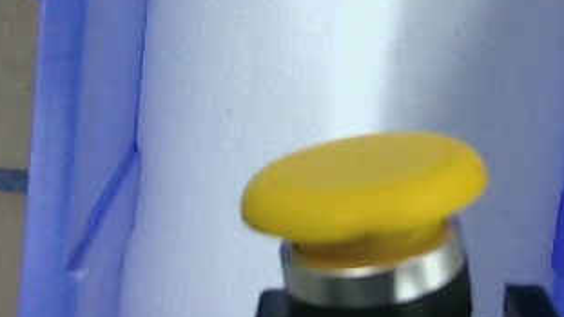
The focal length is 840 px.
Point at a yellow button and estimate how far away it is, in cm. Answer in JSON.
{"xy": [361, 200], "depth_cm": 13.8}
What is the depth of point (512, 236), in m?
0.347
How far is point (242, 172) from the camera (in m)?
0.333
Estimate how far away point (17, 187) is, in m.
0.359
